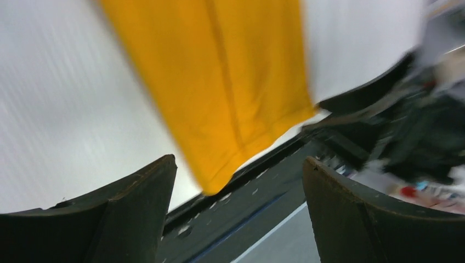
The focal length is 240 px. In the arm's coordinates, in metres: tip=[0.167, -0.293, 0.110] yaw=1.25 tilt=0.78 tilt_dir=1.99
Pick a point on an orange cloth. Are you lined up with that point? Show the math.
Orange cloth: pixel (215, 50)
Spot straight below the gripper: (171, 119)
Offset right in the image: about 0.052 m
Offset up in the image: about 0.063 m
Image right, in the arm's axes = (cos(yaw), sin(yaw)) = (cos(1.25), sin(1.25)) = (0.315, 0.949)
Image up, in the arm's axes = (-sin(yaw), cos(yaw)) = (-0.949, 0.315)
Move = offset right * image right + offset up * image up = 0.052 * (0.315, 0.949) + 0.063 * (-0.949, 0.315) = (-0.043, 0.069) m
Target = tip + move = (0.167, -0.293) + (-0.043, 0.069) = (0.124, -0.224) m
Distance to move = sqrt((-0.043)^2 + 0.069^2) = 0.081 m
Lined up (within 0.02 m)? 0.081 >= 0.02, so no
